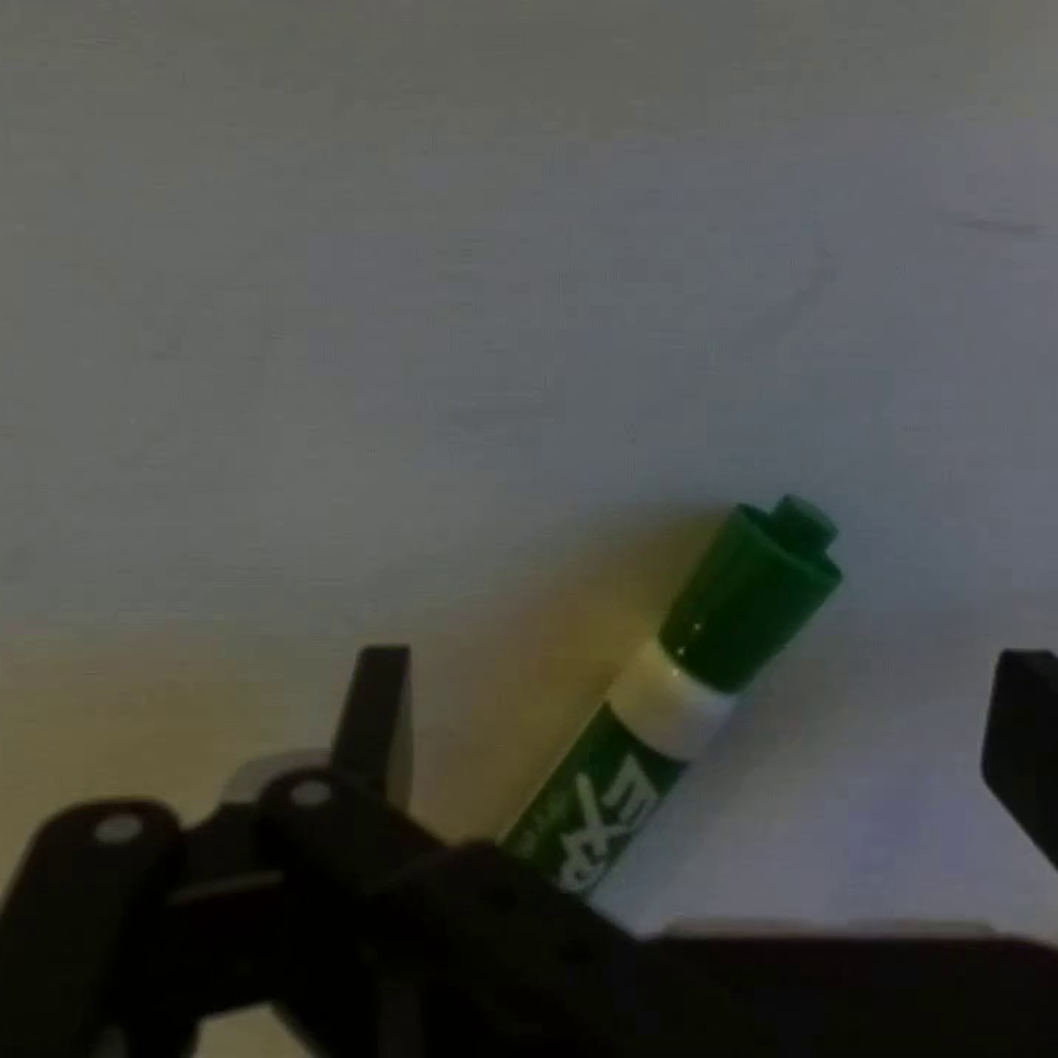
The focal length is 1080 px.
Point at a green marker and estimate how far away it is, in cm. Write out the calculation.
Location: (766, 575)
Edge pixels: (633, 658), (722, 722)
Size in pixels = sqrt((722 - 633)^2 + (722 - 658)^2) = 110 px
Physical size ≈ 1.7 cm
Distance = focal length * physical size / size in pixels = 1080 * 1.7 / 110 = 16.7 cm
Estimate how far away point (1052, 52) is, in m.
0.139
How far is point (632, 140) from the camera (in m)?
0.143
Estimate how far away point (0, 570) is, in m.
0.168
